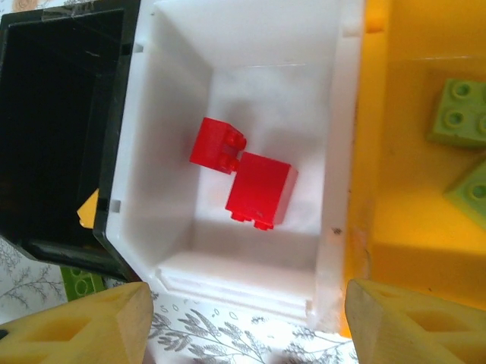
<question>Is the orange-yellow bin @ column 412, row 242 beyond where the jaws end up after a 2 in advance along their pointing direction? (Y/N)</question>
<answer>Y</answer>
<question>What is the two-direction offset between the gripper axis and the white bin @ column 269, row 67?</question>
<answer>0.7 in right, 2.2 in up</answer>
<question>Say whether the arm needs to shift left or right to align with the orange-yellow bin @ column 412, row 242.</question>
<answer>right</answer>
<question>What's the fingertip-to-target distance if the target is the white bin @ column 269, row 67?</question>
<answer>around 6.8 in</answer>
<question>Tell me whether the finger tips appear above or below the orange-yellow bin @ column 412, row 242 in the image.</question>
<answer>below</answer>
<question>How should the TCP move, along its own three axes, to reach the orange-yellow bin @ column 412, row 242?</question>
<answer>3.9 in right, 1.4 in down, 2.9 in forward</answer>
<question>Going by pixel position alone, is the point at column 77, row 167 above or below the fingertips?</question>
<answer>above</answer>
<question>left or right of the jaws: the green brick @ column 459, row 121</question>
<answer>right</answer>
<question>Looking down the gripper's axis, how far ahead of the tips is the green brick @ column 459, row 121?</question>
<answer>around 3.4 in</answer>
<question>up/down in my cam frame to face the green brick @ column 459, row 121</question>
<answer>up</answer>
